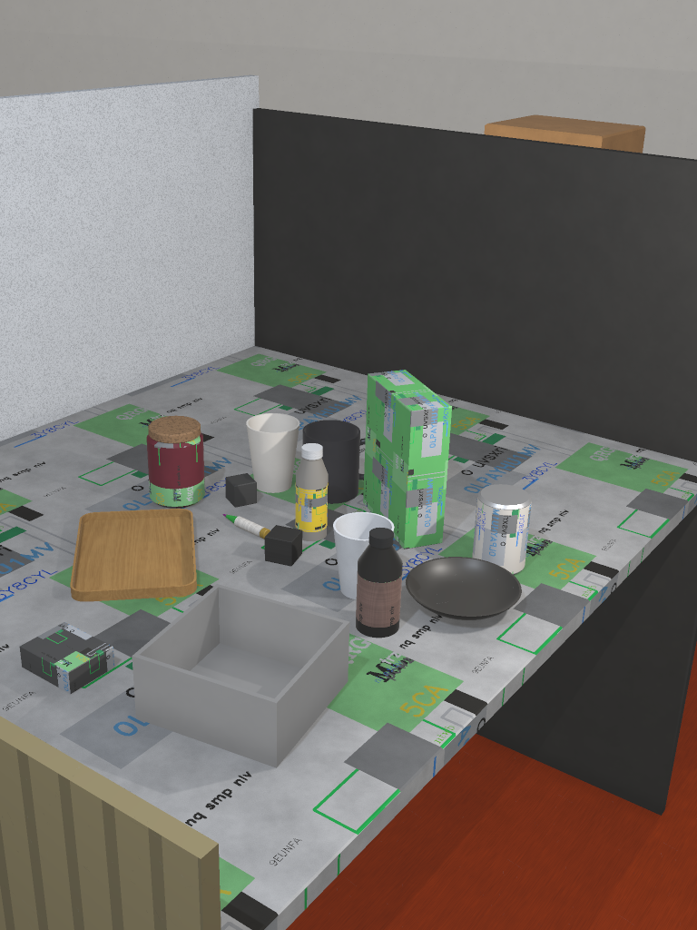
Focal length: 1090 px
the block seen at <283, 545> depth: 1.51 m
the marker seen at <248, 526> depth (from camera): 1.60 m
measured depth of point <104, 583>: 1.46 m
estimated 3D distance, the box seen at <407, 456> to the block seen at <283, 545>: 0.21 m
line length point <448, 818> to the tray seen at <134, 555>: 0.97 m
